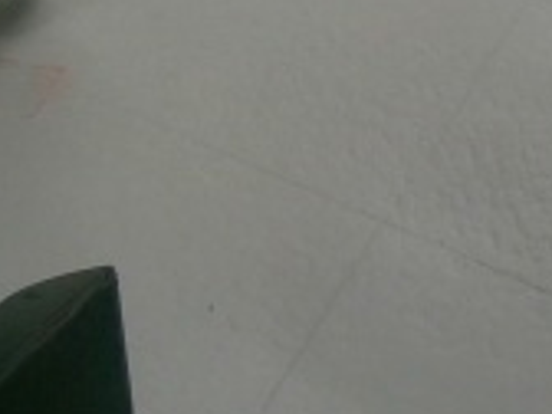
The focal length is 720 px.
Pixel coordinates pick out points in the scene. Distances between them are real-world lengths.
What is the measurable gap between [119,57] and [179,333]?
120 mm

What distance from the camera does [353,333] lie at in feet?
0.618

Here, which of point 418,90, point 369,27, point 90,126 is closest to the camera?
point 418,90

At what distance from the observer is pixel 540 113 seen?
0.201 metres

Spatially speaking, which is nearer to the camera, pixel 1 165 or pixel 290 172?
pixel 290 172

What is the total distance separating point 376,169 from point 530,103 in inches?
1.96

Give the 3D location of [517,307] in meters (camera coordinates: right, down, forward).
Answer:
(0.062, 0.025, 0.174)

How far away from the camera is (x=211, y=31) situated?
27.2 cm

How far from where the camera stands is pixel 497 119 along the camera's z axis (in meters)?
0.205

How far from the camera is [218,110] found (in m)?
0.249

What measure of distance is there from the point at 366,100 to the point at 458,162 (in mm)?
40

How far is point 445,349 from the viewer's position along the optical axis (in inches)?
6.93

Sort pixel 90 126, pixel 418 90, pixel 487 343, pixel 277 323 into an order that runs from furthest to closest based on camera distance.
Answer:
pixel 90 126 > pixel 418 90 > pixel 277 323 > pixel 487 343

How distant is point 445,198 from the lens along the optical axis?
19.8 cm

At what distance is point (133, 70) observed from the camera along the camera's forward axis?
27.5 cm

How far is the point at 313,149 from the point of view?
225mm

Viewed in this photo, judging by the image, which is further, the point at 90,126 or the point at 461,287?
the point at 90,126

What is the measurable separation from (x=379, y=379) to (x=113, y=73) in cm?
16.0

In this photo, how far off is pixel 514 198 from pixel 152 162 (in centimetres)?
12.0

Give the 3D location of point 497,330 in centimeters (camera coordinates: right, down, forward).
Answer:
(5.6, 3.1, 17.3)

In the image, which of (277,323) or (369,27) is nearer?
(277,323)

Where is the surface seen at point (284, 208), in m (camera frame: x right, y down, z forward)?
(0.003, 0.001, 0.218)
